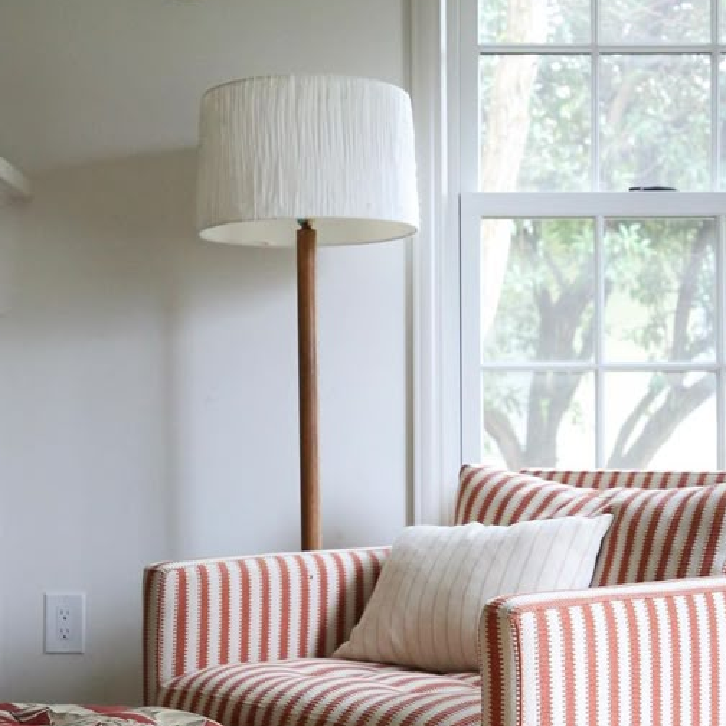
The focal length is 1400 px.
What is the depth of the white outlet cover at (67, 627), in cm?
300.4
